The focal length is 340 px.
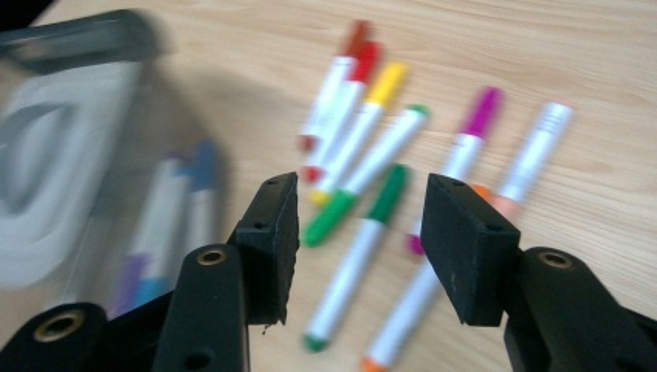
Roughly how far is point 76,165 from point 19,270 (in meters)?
0.102

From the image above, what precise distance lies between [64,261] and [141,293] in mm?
100

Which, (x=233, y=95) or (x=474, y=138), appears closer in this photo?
(x=474, y=138)

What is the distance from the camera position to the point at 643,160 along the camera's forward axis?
0.215 meters

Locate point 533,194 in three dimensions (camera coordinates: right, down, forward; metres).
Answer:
(0.137, 0.006, 0.222)

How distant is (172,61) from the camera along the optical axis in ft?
1.184

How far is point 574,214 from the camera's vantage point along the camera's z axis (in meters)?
0.212

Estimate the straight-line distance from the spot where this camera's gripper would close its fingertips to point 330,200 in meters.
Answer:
0.125

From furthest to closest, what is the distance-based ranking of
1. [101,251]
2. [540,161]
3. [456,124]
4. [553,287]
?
[101,251] > [456,124] > [540,161] > [553,287]

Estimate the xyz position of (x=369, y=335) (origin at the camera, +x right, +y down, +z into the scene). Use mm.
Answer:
(26, 94, 210)

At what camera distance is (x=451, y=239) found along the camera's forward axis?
8.5 centimetres

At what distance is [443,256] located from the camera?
0.090 m

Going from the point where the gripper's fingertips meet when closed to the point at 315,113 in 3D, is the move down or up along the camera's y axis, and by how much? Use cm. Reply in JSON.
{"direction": "up", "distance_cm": 6.4}

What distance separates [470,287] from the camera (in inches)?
2.97

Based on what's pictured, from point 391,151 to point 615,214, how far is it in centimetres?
14.4

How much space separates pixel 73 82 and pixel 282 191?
40.7 centimetres

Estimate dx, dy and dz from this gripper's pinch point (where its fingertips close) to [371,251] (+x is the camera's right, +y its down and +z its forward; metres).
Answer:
(0.020, 0.037, 0.111)

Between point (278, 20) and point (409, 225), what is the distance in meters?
0.254

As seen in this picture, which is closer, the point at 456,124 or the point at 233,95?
the point at 456,124

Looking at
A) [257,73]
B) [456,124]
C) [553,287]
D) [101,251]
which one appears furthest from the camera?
[257,73]

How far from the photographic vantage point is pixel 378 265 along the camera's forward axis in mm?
226

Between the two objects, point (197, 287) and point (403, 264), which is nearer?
point (197, 287)

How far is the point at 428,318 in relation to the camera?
20.7cm

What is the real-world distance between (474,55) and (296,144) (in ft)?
0.541

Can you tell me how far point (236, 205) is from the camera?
0.887 feet

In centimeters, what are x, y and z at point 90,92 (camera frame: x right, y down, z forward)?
(-25.7, -10.1, 36.3)

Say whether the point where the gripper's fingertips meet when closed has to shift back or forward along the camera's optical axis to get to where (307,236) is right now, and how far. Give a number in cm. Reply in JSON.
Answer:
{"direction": "forward", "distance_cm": 12.0}
